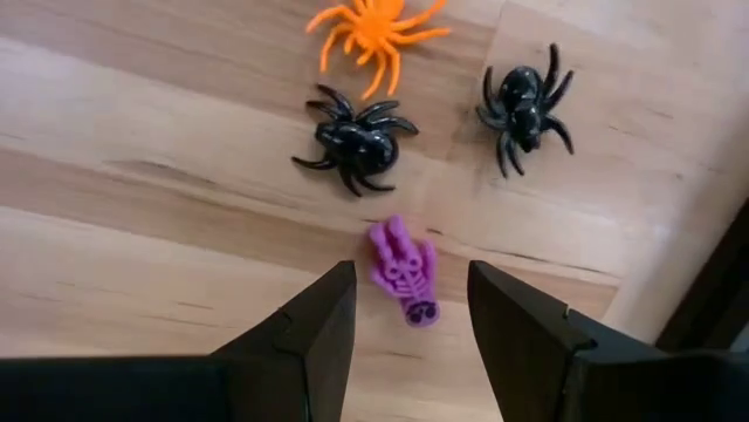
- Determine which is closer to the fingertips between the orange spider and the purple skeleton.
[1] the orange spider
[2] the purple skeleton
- 2
